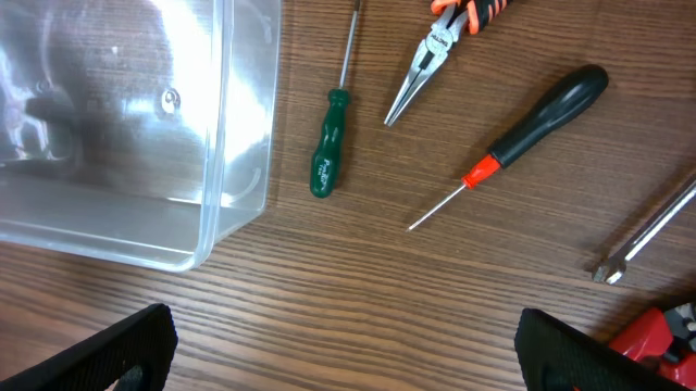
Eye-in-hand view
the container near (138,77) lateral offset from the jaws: 16.2 cm left.
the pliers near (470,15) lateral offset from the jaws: 7.4 cm right.
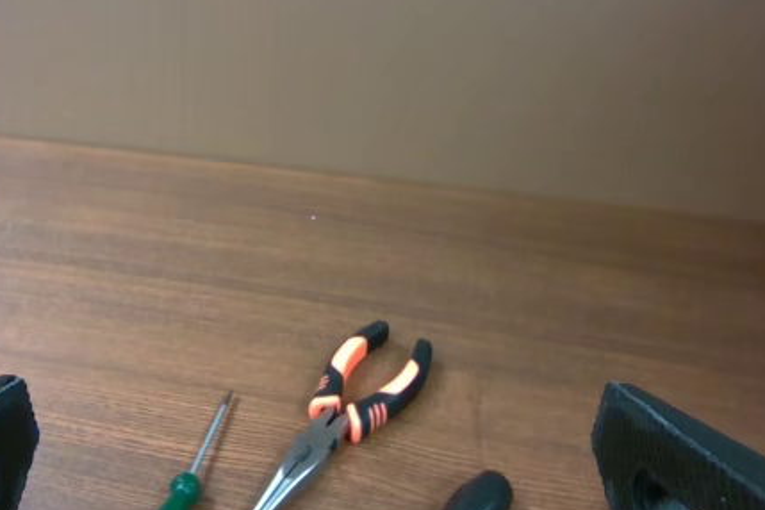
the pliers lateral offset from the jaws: 1.4 cm right.
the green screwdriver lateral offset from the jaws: 6.2 cm left.
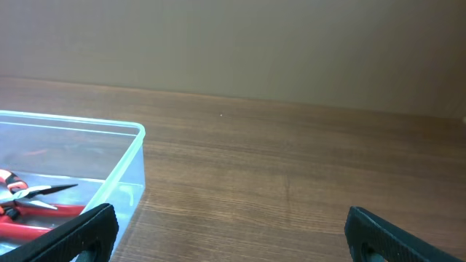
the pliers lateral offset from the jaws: 24.5 cm left.
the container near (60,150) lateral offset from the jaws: 23.5 cm left.
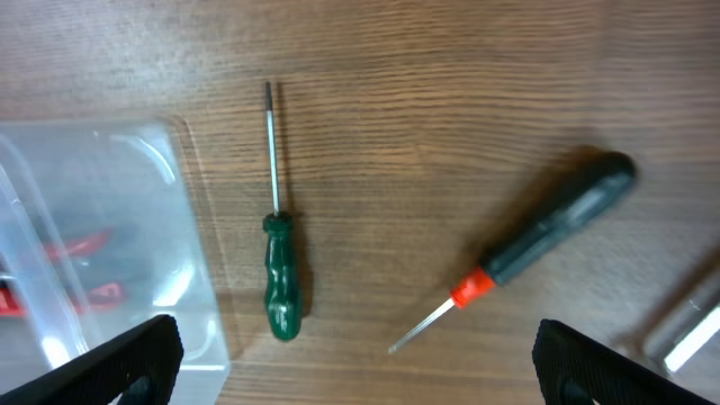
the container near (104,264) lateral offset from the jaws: 15.6 cm left.
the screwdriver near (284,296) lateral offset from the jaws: 3.9 cm left.
